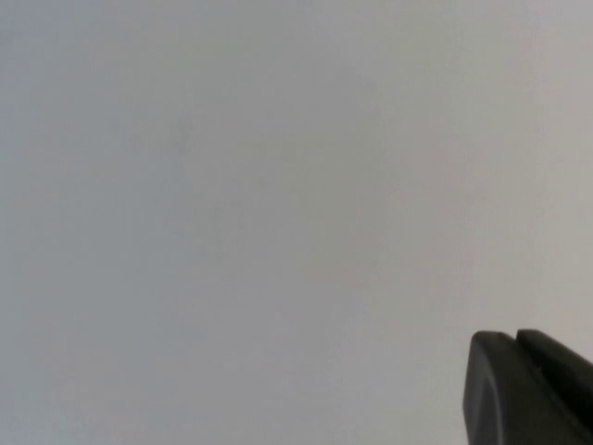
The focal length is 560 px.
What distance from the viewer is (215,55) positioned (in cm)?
35.4

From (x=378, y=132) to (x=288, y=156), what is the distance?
0.196 ft

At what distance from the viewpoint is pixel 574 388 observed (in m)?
0.088

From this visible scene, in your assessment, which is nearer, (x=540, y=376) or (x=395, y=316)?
(x=540, y=376)

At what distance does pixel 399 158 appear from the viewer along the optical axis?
0.361 metres

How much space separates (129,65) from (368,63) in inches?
5.92

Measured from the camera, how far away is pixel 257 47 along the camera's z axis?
354 millimetres

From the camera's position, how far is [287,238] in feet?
1.200

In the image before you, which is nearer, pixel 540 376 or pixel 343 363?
pixel 540 376

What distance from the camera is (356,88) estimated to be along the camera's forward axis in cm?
35.6

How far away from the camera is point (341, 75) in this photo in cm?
35.6

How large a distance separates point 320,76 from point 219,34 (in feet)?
0.224

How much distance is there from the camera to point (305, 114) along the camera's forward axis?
1.171ft

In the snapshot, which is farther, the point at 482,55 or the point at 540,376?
the point at 482,55

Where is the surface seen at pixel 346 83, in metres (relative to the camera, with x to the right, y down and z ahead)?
(0.034, -0.093, 0.356)

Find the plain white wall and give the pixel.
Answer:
(233, 185)

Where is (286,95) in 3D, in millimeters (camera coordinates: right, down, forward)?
(-4, -85, 356)
